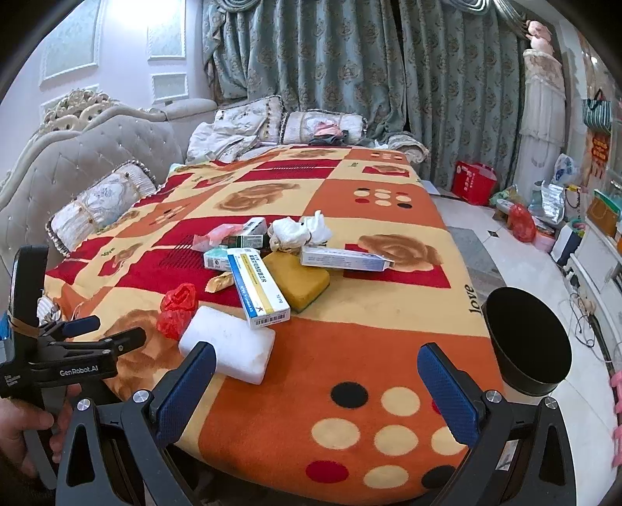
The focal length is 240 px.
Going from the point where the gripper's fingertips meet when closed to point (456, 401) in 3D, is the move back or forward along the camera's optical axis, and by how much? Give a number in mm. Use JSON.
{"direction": "back", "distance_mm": 60}

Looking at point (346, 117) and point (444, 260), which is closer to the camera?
point (444, 260)

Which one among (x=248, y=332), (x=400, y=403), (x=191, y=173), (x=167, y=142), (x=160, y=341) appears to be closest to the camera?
(x=400, y=403)

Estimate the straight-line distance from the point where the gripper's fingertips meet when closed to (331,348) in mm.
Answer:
131

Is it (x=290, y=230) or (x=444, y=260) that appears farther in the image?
(x=444, y=260)

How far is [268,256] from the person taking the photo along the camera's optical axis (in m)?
0.34

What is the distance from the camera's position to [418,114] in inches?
61.08

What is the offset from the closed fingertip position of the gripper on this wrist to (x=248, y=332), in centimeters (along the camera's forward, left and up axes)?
(10.3, 6.5, -2.0)

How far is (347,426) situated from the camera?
0.606 feet

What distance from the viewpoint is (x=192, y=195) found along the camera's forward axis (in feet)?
2.52

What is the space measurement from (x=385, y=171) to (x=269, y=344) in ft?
2.37

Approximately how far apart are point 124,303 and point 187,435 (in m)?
0.26

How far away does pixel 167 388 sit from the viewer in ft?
0.23

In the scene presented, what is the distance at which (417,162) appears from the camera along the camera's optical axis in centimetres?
124.1

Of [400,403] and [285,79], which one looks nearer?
[400,403]

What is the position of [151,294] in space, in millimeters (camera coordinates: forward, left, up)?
(327, 262, -29)

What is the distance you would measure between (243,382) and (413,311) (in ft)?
0.71

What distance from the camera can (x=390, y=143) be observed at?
4.564 feet

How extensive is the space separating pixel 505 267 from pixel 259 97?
2358 mm

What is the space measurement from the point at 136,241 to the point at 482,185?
2.41m

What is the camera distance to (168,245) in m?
0.44

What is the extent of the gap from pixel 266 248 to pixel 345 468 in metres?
0.33

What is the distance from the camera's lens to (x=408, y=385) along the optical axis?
211mm

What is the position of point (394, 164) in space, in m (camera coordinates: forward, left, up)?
(0.834, -0.323, 0.444)

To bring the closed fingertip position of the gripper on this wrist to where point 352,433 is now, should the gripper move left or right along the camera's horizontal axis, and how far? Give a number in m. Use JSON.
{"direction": "right", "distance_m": 0.034}

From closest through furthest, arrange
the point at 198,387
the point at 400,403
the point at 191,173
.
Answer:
the point at 198,387 < the point at 400,403 < the point at 191,173

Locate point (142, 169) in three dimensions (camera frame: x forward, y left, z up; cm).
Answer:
(97.6, 93.6, 58.7)
